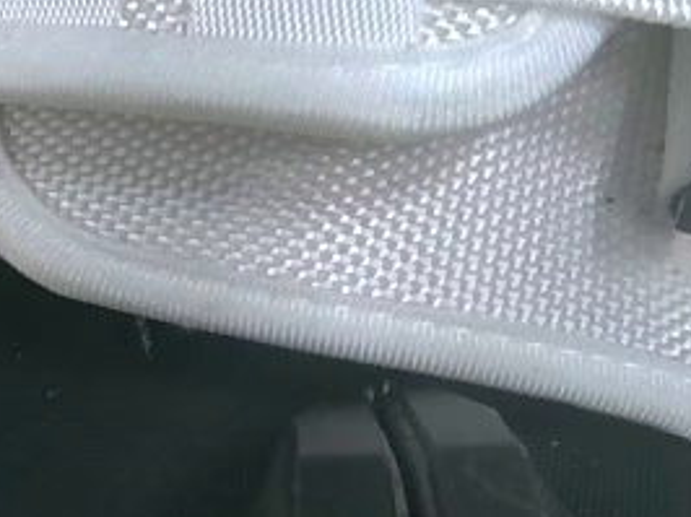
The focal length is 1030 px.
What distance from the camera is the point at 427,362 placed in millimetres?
104

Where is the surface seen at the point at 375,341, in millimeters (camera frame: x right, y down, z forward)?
(3, 9, 103)

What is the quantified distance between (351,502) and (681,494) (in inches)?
2.09

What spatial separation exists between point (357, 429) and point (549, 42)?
0.04m

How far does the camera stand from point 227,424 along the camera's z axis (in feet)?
0.34

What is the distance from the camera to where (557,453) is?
0.10 metres

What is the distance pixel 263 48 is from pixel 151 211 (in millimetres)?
20

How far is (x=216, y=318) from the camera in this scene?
10.2 centimetres

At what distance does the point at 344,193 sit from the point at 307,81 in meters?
0.01

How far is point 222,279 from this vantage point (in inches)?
3.89

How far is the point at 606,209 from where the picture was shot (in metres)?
0.11

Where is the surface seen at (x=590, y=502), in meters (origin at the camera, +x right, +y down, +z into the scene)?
(0.025, 0.025, 0.102)

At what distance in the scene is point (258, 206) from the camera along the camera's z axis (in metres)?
0.10

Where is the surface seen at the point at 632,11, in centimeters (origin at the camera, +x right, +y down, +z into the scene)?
(2.5, -2.2, 9.5)

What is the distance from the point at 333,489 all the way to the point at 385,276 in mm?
38

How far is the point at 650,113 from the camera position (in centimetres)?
10.7

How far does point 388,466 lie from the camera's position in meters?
0.07
